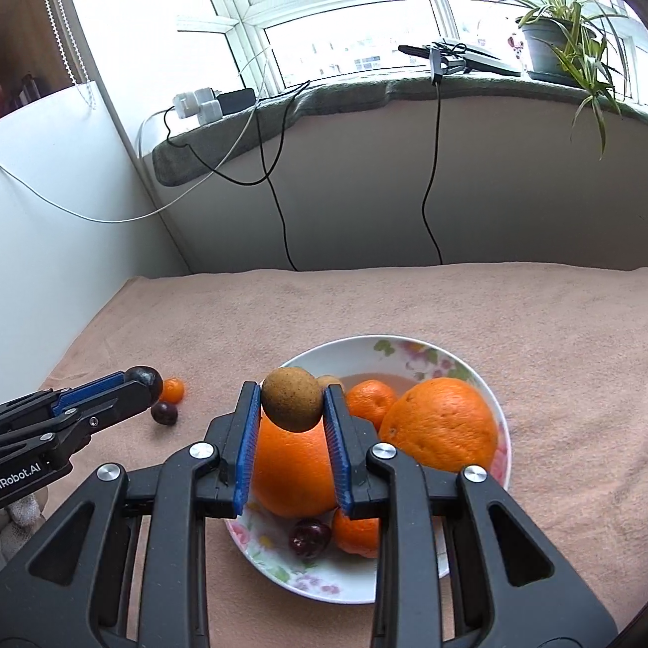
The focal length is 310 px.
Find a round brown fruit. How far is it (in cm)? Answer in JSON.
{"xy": [291, 405], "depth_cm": 11.1}
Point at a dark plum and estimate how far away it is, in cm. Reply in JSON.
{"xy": [310, 539], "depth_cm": 12.5}
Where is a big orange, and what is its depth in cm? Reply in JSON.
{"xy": [291, 474], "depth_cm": 13.2}
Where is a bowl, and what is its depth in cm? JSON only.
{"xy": [391, 344], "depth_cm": 21.3}
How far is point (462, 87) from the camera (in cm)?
25.2
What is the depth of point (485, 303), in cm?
24.1
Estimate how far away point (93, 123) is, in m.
0.390
